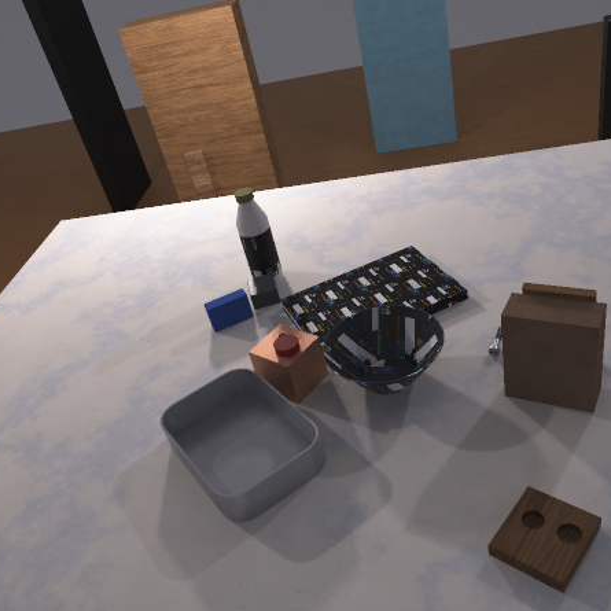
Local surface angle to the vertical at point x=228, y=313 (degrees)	0
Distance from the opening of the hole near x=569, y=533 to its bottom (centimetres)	0.8
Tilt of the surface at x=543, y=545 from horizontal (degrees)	0
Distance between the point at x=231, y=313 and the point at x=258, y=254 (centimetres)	11.8
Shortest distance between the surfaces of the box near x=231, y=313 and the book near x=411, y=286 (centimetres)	4.8
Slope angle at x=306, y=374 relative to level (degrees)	90
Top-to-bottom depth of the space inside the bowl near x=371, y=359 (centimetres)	6.0
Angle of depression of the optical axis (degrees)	34
